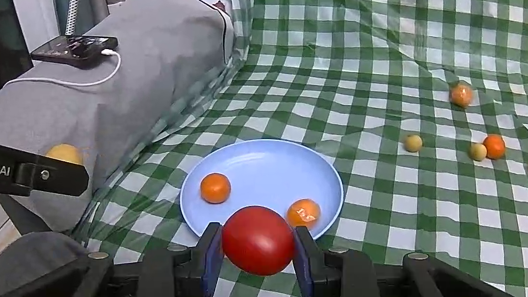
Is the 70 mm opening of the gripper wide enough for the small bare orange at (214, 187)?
yes

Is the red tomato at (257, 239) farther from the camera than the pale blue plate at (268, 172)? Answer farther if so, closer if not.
closer

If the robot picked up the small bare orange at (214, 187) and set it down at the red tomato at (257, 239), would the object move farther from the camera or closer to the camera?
closer

